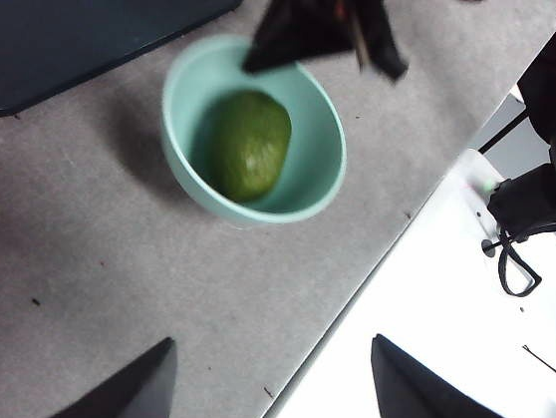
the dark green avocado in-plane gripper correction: 1.7 cm to the left and 2.6 cm up
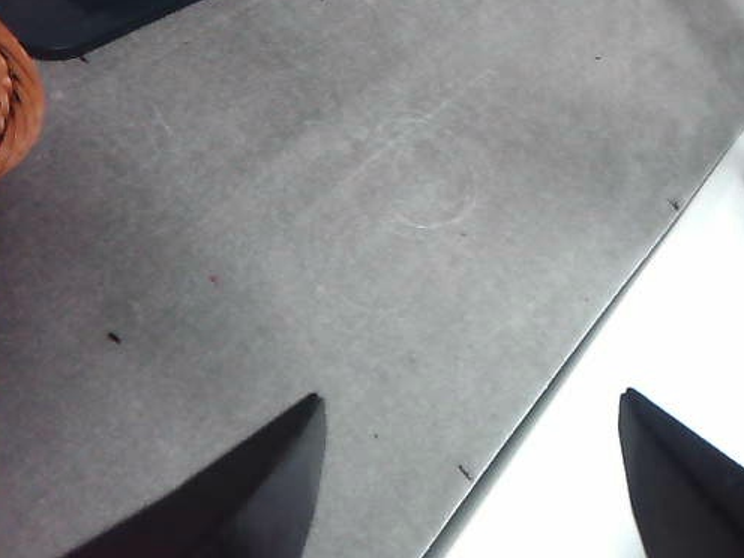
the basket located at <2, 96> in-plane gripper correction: 15.1 cm to the left and 4.0 cm up
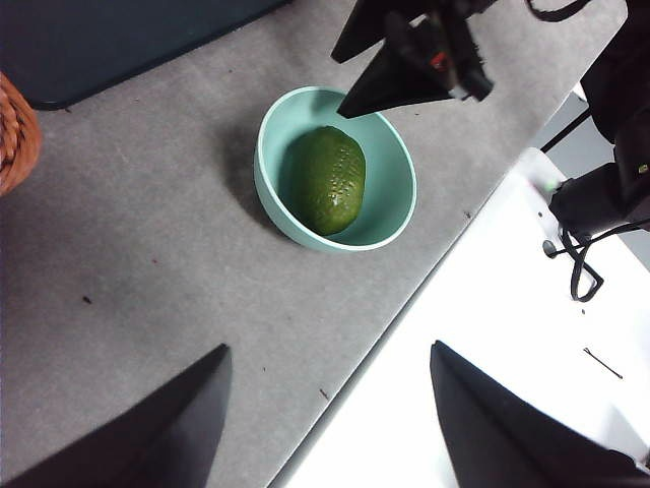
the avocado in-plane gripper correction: 0.4 cm to the left and 0.2 cm up
